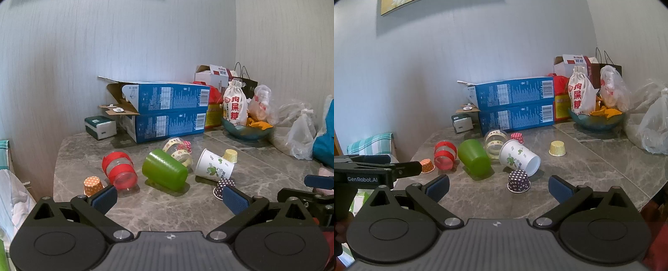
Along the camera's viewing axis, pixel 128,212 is 27cm out.
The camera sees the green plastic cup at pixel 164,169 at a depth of 32cm.
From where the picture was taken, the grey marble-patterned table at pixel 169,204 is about 30cm away.
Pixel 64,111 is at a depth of 59cm.
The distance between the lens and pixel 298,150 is 46cm.
